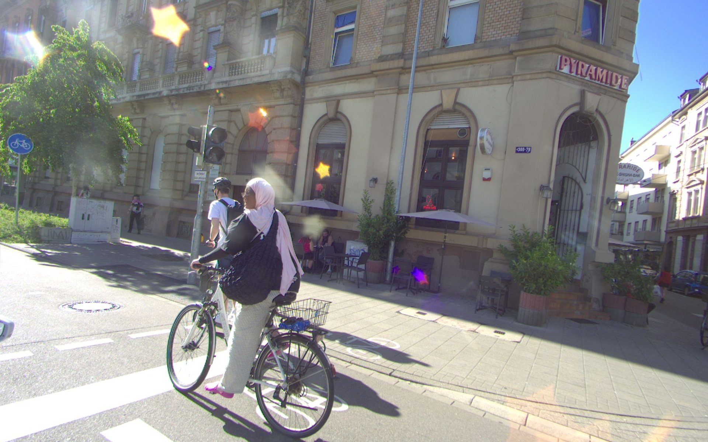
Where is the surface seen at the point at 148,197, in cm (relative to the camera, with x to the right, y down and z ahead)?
(-1039, -162, 1821)

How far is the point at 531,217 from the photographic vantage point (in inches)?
349

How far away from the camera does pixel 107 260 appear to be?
9.33m

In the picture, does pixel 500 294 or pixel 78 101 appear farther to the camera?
pixel 78 101

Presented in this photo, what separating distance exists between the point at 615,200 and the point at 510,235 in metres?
3.00

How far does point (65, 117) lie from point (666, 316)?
20.2m

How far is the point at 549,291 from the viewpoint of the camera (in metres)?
7.30

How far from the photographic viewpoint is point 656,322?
9964mm

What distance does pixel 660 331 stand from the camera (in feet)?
28.4

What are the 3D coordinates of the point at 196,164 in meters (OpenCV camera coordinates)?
(-7.34, -2.97, 16.76)

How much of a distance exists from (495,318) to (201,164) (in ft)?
46.5

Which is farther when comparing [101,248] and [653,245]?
[653,245]

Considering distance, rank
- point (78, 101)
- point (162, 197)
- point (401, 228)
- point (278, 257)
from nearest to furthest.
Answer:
point (278, 257) < point (401, 228) < point (78, 101) < point (162, 197)

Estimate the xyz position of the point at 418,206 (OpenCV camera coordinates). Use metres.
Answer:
(1.87, -0.69, 10.74)

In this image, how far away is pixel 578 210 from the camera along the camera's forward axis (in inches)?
393

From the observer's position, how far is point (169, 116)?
17.4 meters

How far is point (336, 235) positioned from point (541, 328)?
22.1 feet

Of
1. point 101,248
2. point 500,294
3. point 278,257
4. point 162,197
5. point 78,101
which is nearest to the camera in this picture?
point 278,257

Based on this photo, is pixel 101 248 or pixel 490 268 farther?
pixel 101 248

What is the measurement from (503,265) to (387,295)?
9.92ft

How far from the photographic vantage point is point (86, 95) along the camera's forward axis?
1228 cm

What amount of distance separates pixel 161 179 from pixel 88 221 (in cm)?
590

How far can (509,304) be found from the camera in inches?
348
